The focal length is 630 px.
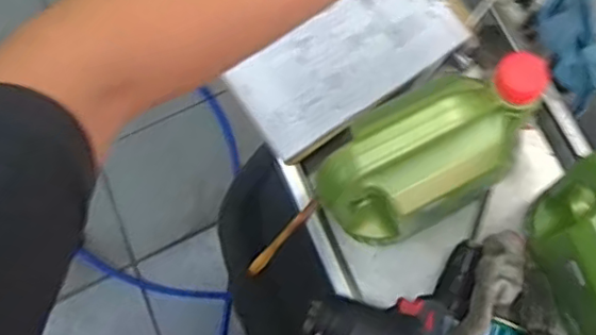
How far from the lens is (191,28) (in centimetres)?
39.8

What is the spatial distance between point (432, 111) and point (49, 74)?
0.292m

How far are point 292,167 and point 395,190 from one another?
0.248m

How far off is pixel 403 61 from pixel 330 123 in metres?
0.129

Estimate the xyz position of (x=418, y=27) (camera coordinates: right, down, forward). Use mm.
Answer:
(161, -189, 825)

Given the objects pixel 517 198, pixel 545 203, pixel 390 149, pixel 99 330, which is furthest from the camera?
pixel 99 330

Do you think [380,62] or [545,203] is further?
[380,62]

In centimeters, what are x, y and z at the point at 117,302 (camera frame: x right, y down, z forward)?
(-40.8, 30.8, 169.7)

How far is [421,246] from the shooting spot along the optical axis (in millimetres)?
814

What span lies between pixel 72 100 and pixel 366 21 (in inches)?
20.69

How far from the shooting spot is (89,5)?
381 mm

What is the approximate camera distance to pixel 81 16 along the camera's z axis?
1.239 ft

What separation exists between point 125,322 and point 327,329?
1085 millimetres

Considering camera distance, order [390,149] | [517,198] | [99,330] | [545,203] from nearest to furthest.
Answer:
[390,149], [545,203], [517,198], [99,330]

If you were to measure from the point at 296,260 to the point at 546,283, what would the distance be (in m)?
0.462

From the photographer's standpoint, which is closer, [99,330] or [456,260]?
[456,260]

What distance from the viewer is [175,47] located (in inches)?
15.68

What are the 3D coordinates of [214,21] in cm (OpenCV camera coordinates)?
(-5.0, -9.1, 40.3)

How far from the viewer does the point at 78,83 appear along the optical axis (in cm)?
37.7

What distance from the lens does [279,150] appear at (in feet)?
2.643

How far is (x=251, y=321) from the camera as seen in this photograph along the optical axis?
1.114m

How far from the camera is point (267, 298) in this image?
3.614 feet
